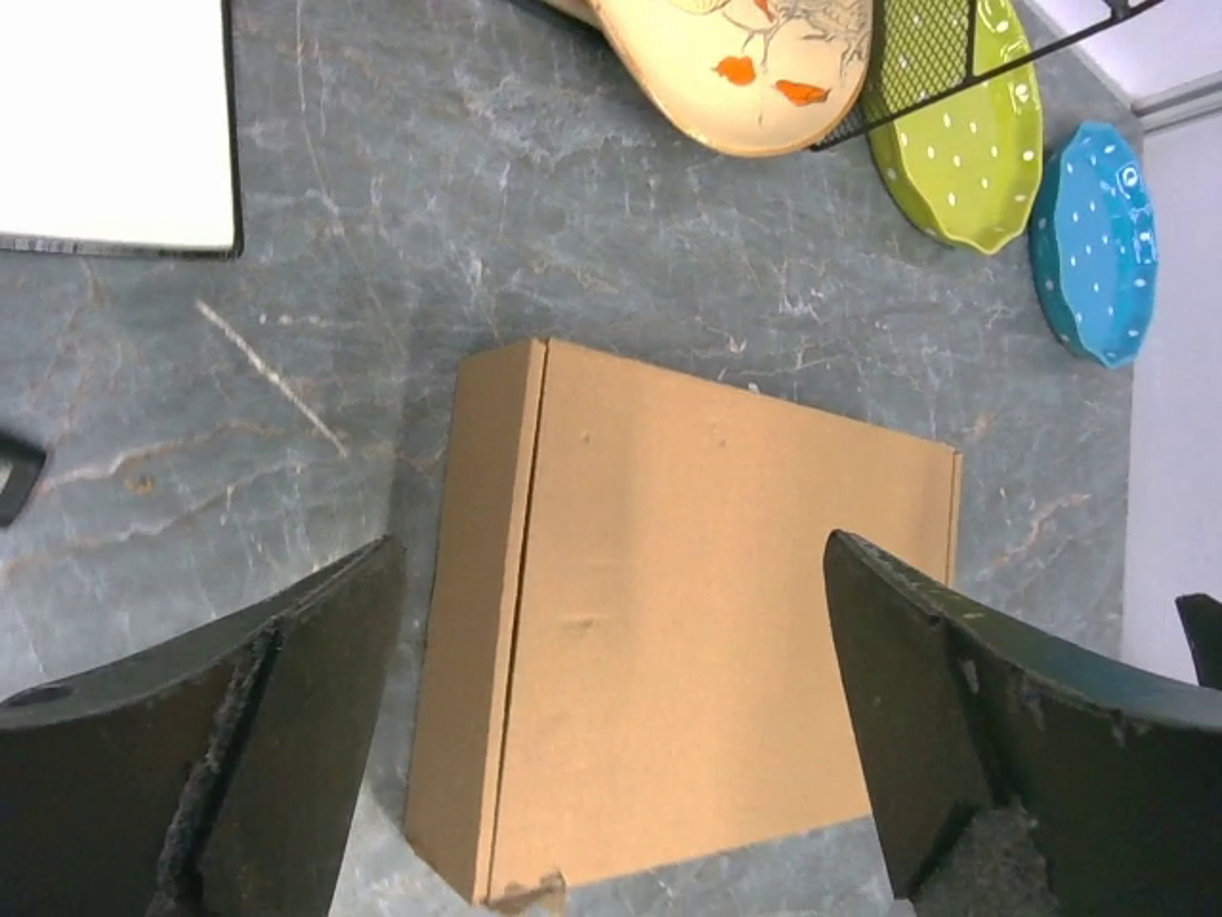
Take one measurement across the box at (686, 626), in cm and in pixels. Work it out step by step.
Real size ≈ 17.8 cm
Endpoints: (657, 863), (716, 384)
Apparent size = sqrt((716 - 657)^2 + (863 - 384)^2) = 483 px
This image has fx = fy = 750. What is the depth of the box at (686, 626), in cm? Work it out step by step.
Depth = focal length * real size / apparent size = 750 * 17.8 / 483 = 27.6 cm
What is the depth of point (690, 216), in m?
0.36
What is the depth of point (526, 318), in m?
0.31
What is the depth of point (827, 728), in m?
0.33
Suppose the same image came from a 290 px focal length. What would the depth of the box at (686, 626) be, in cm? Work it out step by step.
Depth = focal length * real size / apparent size = 290 * 17.8 / 483 = 10.7 cm
